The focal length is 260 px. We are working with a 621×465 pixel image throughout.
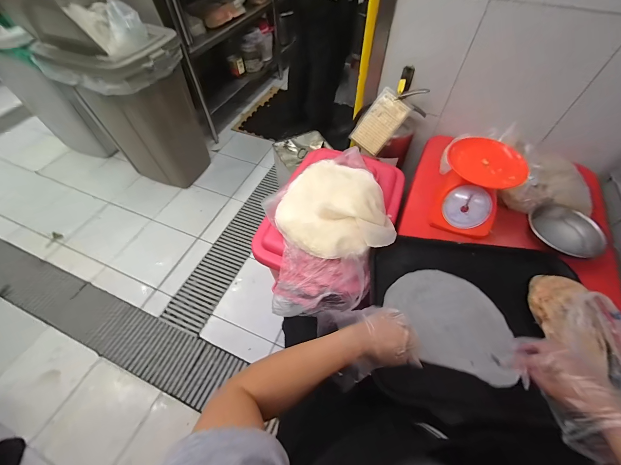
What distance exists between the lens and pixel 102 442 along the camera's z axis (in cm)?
86.8

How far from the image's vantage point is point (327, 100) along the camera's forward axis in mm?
1497

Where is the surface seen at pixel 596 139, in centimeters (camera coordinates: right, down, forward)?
(74.1, -24.0, 68.4)

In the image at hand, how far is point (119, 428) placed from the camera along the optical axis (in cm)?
90.1

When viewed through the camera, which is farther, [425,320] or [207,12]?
[207,12]

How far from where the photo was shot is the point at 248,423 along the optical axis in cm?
28.8

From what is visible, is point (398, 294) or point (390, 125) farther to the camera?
point (390, 125)

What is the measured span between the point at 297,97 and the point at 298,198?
1.219 metres

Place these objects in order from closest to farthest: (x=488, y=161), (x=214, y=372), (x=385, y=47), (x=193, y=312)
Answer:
(x=488, y=161)
(x=385, y=47)
(x=214, y=372)
(x=193, y=312)

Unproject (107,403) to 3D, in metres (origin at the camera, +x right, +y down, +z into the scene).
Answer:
(-0.709, 0.598, 0.921)

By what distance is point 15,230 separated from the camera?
134.4cm

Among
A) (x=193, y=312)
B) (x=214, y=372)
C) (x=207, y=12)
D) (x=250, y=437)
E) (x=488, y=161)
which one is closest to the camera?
(x=250, y=437)

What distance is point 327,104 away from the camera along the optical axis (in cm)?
151.1

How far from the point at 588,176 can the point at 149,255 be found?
1.624m

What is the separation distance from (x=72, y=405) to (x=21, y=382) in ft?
0.813

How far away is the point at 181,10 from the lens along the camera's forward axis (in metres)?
1.291

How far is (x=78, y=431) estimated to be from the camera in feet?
2.843

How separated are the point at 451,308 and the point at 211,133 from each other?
162.9cm

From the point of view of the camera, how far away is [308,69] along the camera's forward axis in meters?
1.433

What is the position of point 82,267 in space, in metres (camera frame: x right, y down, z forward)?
(-1.088, 0.168, 1.262)

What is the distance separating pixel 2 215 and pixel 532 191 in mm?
2358

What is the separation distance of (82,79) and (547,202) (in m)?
1.564

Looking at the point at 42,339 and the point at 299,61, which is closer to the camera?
the point at 42,339
